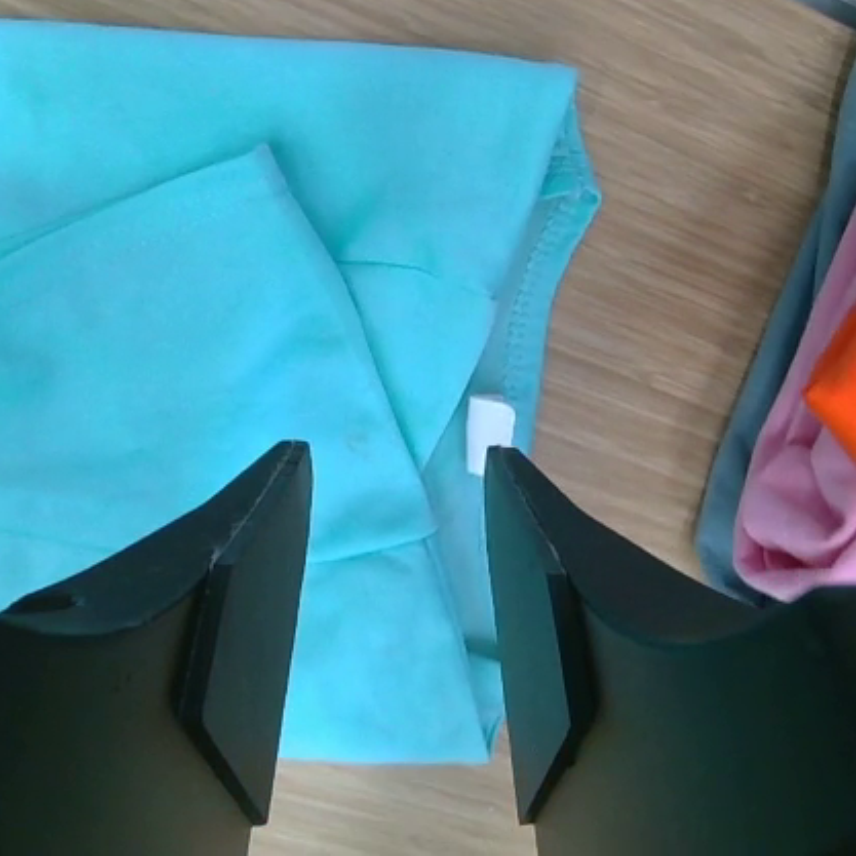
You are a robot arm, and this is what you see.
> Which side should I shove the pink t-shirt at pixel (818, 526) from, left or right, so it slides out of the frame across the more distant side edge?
right
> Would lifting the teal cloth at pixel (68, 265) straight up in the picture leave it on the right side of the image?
no
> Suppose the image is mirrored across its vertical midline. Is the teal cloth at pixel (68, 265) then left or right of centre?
right
